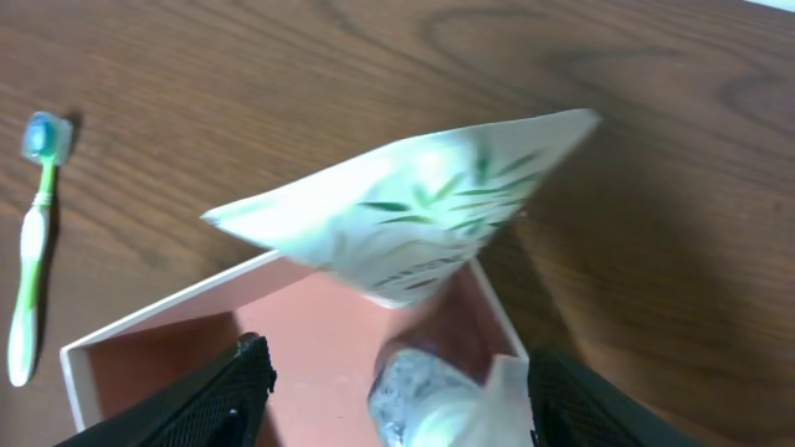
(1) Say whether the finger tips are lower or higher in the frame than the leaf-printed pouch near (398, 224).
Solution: lower
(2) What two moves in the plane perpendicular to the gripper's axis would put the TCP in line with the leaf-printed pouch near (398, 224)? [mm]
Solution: right 1 mm / up 28 mm
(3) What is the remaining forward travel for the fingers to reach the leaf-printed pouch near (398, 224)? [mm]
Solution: ~21 mm
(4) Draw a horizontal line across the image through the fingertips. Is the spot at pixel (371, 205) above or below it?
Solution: above
